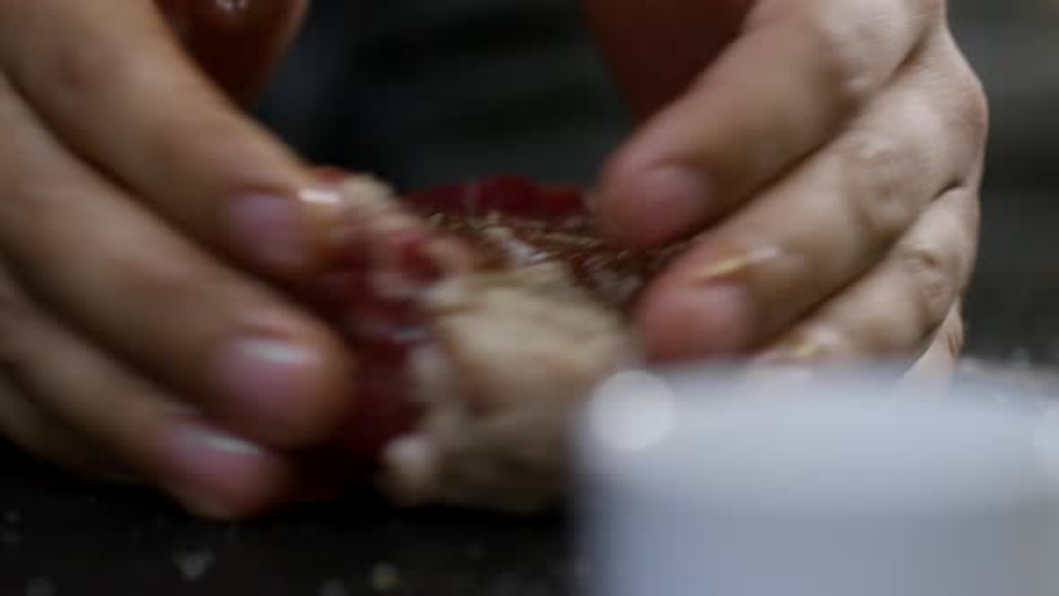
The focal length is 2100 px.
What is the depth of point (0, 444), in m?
0.391
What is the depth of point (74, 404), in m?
0.361
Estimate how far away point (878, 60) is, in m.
0.384
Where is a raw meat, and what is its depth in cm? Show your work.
Position in the image: (474, 334)
Opposite edges: (463, 503), (485, 180)
Span in the image = √((485 − 463)² + (503 − 180)²) = 324 px
Physical span ≈ 5.2 cm
Distance = focal length × physical span / span in the image = 2100 × 5.2 / 324 = 33.7 cm
